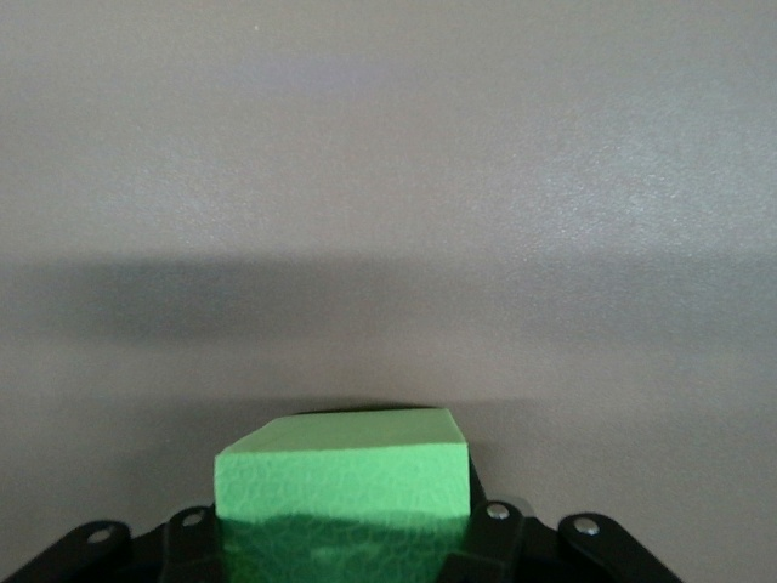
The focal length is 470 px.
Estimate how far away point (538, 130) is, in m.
0.155
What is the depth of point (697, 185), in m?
0.152
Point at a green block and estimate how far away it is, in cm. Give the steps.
Position in the image: (330, 497)
Edge pixels: (216, 496), (469, 496)
Apparent span = 469 - 216 = 253 px
Actual span ≈ 5.8 cm
Distance from the camera = focal length · actual span / apparent span = 470 · 5.8 / 253 = 10.8 cm
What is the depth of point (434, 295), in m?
0.163
